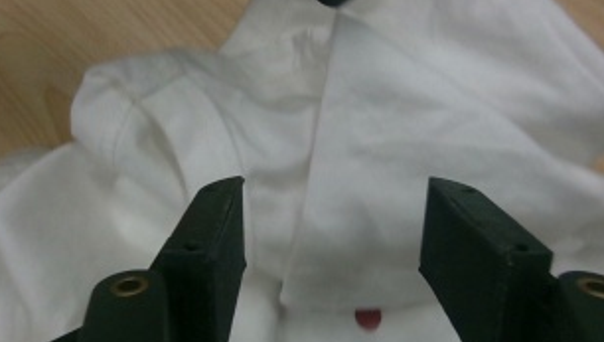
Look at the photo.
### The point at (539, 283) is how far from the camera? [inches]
About 2.7 in from the camera.

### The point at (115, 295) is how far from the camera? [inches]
About 2.5 in from the camera.

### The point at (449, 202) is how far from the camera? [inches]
About 3.5 in from the camera.

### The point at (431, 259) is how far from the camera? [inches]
About 3.7 in from the camera.

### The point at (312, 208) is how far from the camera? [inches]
About 4.4 in from the camera.

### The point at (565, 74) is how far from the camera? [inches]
About 4.3 in from the camera.

